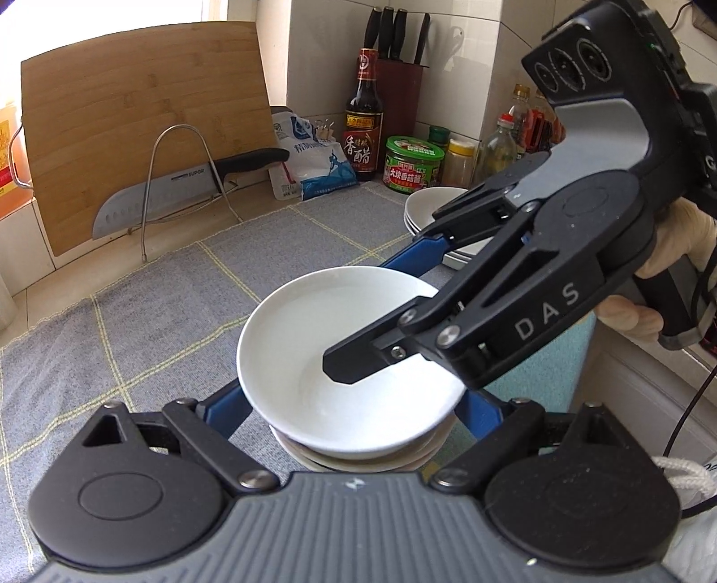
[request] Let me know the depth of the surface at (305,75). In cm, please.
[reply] 49.4 centimeters.
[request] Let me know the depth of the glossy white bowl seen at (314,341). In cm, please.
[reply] 18.0 centimeters.
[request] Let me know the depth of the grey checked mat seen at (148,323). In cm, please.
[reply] 28.0 centimeters.
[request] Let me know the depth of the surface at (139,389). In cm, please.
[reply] 22.5 centimeters.
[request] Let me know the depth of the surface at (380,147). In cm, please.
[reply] 58.4 centimeters.
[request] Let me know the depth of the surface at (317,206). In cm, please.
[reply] 48.5 centimeters.
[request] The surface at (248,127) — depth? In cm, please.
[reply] Approximately 42.2 centimeters.
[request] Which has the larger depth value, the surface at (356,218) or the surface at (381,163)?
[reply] the surface at (381,163)
